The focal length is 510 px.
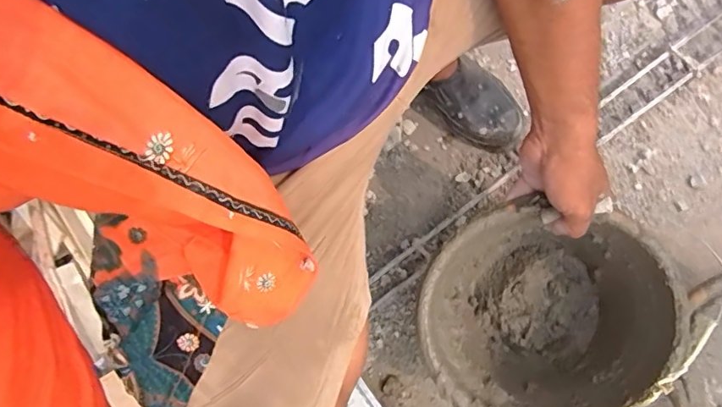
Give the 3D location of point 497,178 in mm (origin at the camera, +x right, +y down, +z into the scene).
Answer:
(210, -37, 755)

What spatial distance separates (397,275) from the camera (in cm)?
74.0

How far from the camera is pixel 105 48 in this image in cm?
22.5

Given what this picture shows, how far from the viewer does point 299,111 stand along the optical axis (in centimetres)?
36.2

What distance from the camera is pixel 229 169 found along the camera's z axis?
11.52 inches

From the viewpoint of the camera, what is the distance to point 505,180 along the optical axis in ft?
2.460

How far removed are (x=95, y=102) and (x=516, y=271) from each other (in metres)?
0.564

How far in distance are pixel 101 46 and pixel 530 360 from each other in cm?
62.5

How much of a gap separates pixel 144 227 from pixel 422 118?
0.481 m

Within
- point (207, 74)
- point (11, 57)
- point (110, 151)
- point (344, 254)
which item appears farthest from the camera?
point (344, 254)

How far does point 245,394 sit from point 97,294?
0.142 m

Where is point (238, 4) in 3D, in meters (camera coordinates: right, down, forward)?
(-0.056, -0.095, 0.260)

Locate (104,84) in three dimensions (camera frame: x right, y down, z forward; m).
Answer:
(-0.102, -0.048, 0.227)

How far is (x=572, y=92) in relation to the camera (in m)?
0.418

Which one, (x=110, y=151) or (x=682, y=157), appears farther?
(x=682, y=157)

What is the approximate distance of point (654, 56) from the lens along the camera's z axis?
778mm

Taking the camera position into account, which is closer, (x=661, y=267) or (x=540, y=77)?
(x=540, y=77)

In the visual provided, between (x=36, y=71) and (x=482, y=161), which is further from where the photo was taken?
(x=482, y=161)

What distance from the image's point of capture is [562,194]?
1.529 feet

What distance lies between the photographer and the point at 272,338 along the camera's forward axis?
0.438m

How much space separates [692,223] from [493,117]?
1.157 ft

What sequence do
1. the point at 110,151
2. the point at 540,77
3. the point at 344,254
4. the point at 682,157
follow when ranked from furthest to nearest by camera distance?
the point at 682,157
the point at 344,254
the point at 540,77
the point at 110,151

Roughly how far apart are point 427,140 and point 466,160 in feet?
0.227
